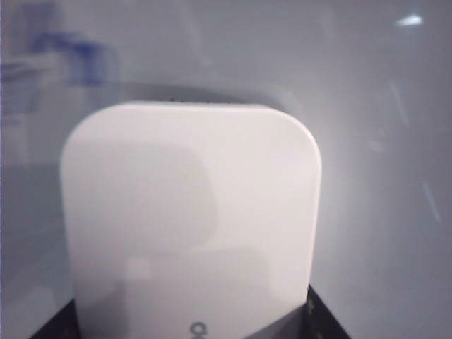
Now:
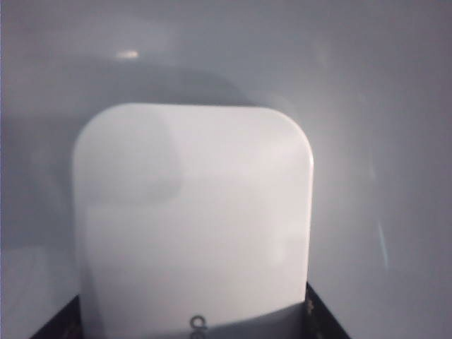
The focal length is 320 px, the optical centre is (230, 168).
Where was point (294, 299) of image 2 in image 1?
moved
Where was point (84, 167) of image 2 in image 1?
moved
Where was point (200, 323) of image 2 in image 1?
moved
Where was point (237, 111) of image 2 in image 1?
moved
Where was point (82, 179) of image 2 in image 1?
moved
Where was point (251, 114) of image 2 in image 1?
moved
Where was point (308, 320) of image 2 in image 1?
on the gripper
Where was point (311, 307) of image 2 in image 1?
on the gripper
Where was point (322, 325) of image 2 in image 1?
on the gripper
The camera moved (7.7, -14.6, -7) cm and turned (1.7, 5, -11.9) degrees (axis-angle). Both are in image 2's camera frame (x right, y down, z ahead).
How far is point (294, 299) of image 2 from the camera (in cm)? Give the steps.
Match in image 1: it moved, so can't triangulate
Depth by eye ≈ 9.1 cm
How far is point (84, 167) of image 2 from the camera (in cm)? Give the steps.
Match in image 1: it moved, so can't triangulate
Depth by eye ≈ 7.9 cm
